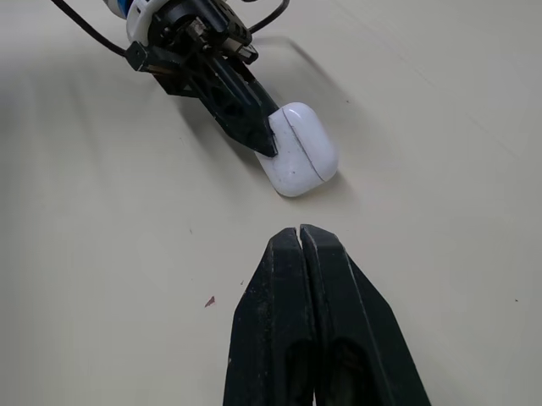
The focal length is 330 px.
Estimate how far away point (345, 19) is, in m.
0.34
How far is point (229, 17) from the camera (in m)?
0.20
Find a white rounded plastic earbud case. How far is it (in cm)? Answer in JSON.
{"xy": [306, 162], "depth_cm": 20.2}
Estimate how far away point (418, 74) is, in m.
0.29
